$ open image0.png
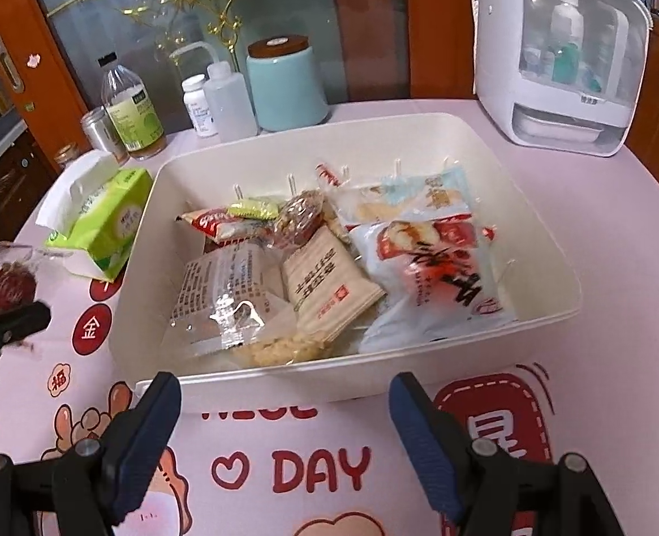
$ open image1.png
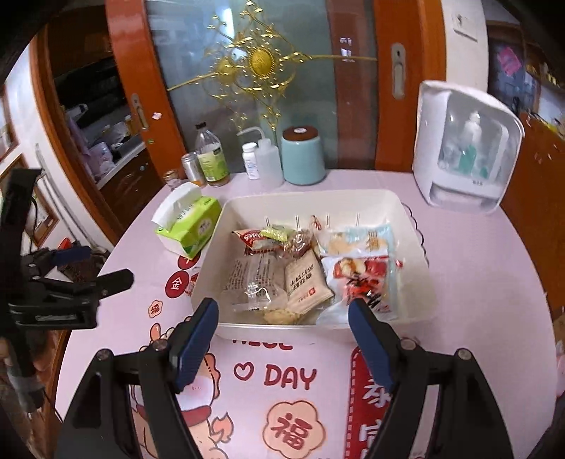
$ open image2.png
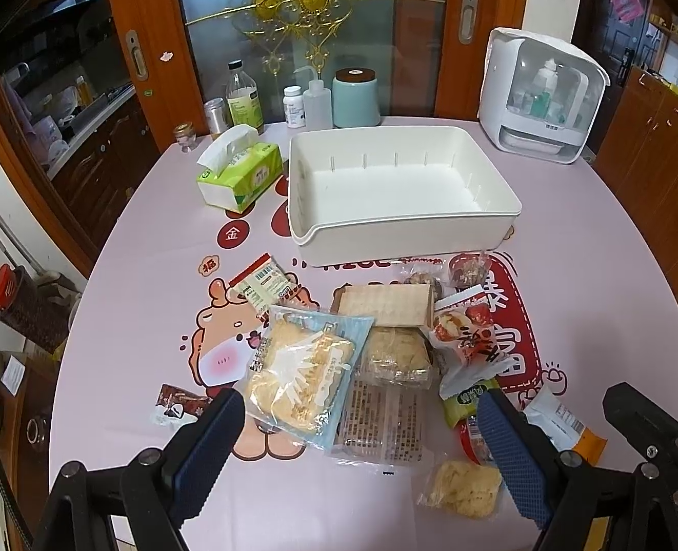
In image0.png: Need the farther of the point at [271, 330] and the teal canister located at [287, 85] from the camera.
the teal canister located at [287, 85]
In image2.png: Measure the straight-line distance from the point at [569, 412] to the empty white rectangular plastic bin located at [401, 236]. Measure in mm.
about 301 millimetres
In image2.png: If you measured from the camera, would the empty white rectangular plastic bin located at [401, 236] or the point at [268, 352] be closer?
the point at [268, 352]
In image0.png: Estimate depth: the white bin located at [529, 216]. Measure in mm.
about 231 millimetres
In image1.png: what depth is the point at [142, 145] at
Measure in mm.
about 1243 millimetres
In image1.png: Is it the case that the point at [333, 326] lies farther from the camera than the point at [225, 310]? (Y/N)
N
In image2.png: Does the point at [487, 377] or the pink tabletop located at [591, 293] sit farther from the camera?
the pink tabletop located at [591, 293]
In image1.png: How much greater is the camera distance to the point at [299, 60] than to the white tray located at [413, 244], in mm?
about 118 millimetres
